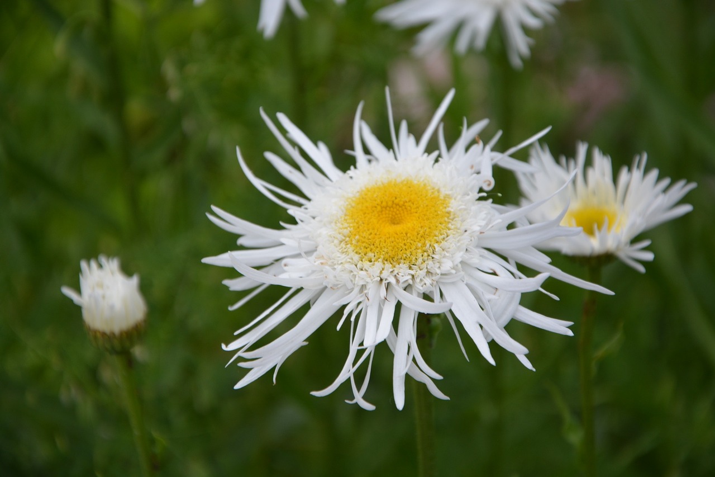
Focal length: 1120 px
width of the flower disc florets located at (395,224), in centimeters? 4.1 centimeters.
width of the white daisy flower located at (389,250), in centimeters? 8.6 centimeters.
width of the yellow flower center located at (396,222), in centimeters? 2.5 centimeters.
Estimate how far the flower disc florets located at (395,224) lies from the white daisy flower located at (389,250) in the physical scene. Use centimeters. 0.9 centimeters.
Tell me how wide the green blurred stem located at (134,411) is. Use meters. 0.003 meters.
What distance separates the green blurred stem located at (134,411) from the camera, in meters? 0.271 meters.
